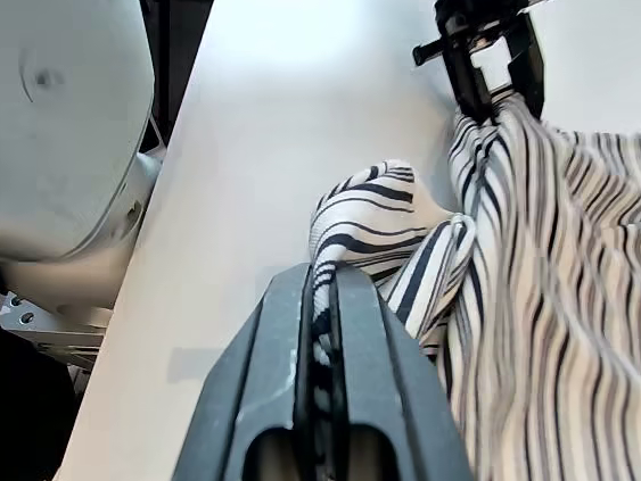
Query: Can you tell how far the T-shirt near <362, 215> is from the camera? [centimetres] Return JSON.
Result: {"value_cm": 10.5}
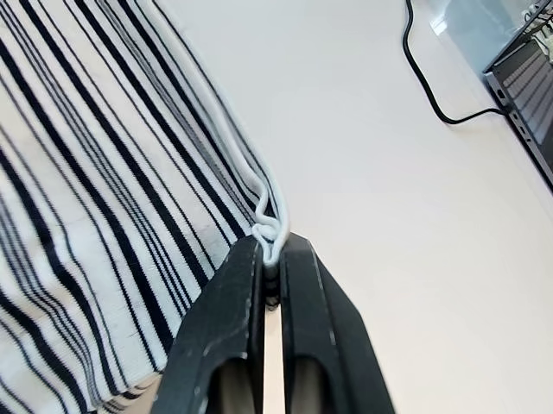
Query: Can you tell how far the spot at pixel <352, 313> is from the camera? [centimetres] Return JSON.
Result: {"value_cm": 6.1}
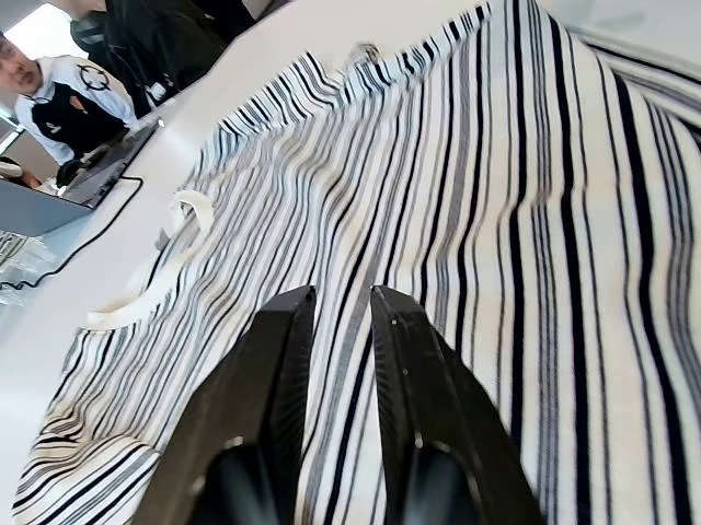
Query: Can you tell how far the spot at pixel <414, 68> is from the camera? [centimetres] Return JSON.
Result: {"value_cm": 25.7}
